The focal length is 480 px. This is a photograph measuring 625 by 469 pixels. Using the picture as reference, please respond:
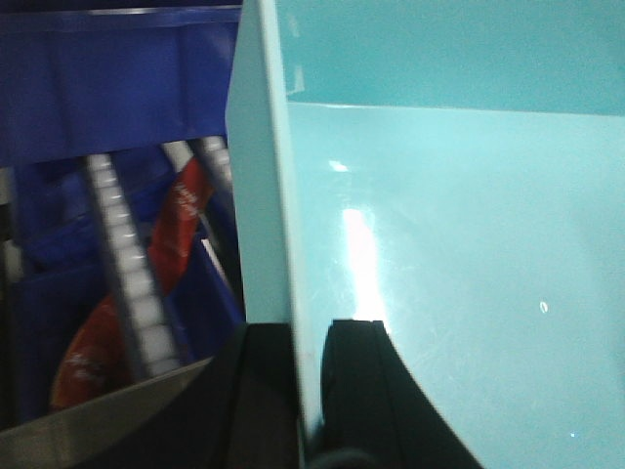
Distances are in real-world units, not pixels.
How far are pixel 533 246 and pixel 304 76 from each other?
139 mm

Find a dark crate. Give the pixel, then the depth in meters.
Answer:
[45, 293], 0.965 meters

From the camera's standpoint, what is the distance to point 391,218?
8.71 inches

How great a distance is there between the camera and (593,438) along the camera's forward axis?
0.669 feet

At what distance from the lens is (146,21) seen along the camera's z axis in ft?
1.685

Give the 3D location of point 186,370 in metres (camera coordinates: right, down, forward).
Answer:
(-0.091, 0.125, 0.384)

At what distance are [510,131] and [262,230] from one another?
0.172 meters

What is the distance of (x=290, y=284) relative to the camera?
0.111m

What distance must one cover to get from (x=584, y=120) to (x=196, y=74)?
1.448ft

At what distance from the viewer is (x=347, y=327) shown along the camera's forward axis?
0.100 metres

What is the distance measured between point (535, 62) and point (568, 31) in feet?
0.066

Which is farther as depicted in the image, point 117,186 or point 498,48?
point 117,186

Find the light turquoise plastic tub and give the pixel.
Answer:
(459, 243)

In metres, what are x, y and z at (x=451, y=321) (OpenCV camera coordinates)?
(0.065, 0.047, 0.208)

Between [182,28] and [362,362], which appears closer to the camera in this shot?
[362,362]

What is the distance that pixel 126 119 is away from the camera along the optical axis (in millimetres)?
599

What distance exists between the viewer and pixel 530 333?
219 millimetres

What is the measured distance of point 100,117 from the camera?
0.580m

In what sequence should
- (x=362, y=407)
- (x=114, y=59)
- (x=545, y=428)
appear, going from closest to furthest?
(x=362, y=407) → (x=545, y=428) → (x=114, y=59)
